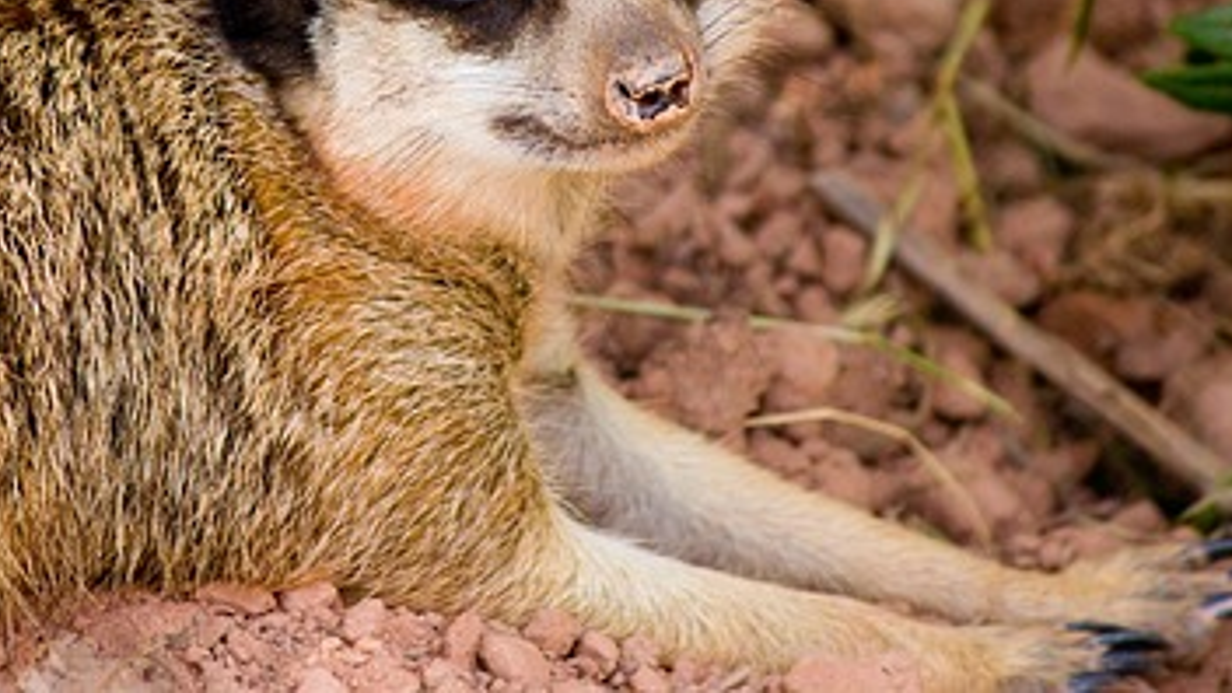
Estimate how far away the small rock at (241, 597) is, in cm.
305.9
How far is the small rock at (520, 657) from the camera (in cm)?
294.7
